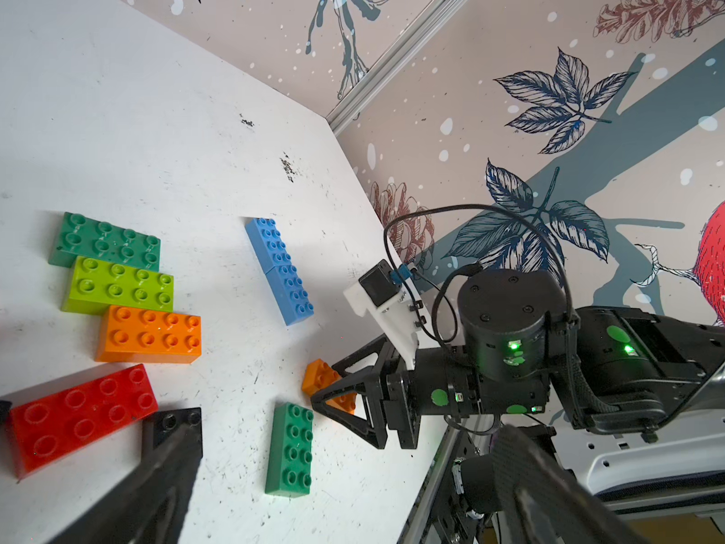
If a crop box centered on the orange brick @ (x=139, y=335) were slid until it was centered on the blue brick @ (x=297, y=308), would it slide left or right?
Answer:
right
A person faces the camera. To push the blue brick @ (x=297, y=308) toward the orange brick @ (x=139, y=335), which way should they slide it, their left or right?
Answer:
right
